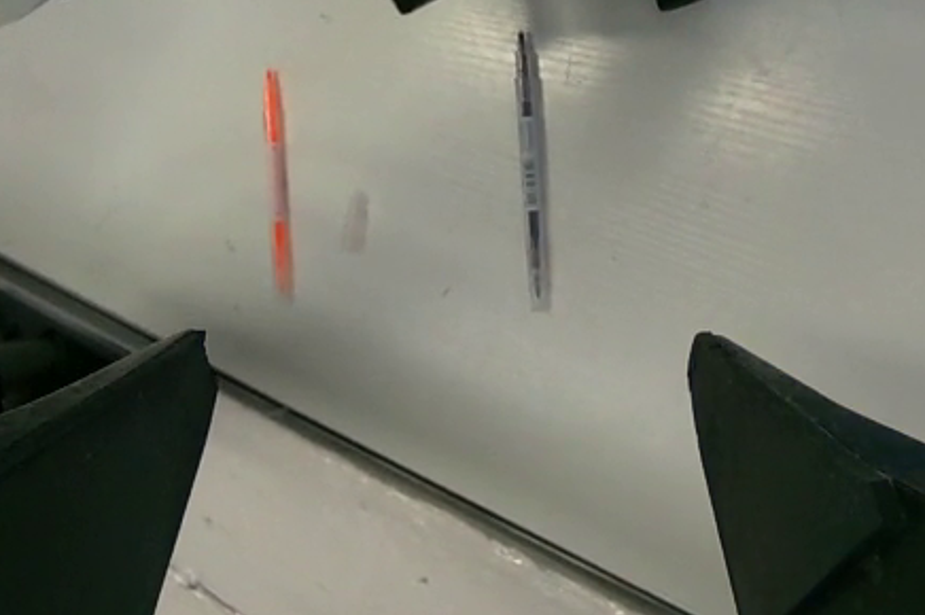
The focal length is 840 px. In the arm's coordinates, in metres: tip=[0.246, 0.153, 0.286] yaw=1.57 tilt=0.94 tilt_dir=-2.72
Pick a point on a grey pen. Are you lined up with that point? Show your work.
Grey pen: pixel (527, 166)
Spot straight below the gripper: (761, 262)
Gap right in the image: about -0.116 m
Gap up in the image: about 0.046 m
Image right, in the arm's axes = (cos(yaw), sin(yaw)) = (cos(1.57), sin(1.57)) = (0.001, 1.000)
Image up, in the arm's axes = (-sin(yaw), cos(yaw)) = (-1.000, 0.001)
Move = gap right * image right + gap up * image up = -0.116 * (0.001, 1.000) + 0.046 * (-1.000, 0.001) = (-0.046, -0.116) m
Goal = tip + move = (0.246, 0.153) + (-0.046, -0.116) = (0.200, 0.037) m
Distance to move = sqrt((-0.046)^2 + (-0.116)^2) = 0.125 m
Lined up (within 0.02 m)? 0.125 >= 0.02, so no
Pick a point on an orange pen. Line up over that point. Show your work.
Orange pen: pixel (276, 177)
Spot straight below the gripper: (761, 262)
Gap right in the image: about -0.289 m
Gap up in the image: about 0.044 m
Image right, in the arm's axes = (cos(yaw), sin(yaw)) = (cos(1.57), sin(1.57)) = (0.001, 1.000)
Image up, in the arm's axes = (-sin(yaw), cos(yaw)) = (-1.000, 0.001)
Move = gap right * image right + gap up * image up = -0.289 * (0.001, 1.000) + 0.044 * (-1.000, 0.001) = (-0.044, -0.289) m
Goal = tip + move = (0.246, 0.153) + (-0.044, -0.289) = (0.202, -0.136) m
Distance to move = sqrt((-0.044)^2 + (-0.289)^2) = 0.292 m
Already lined up (within 0.02 m)? 0.292 >= 0.02, so no
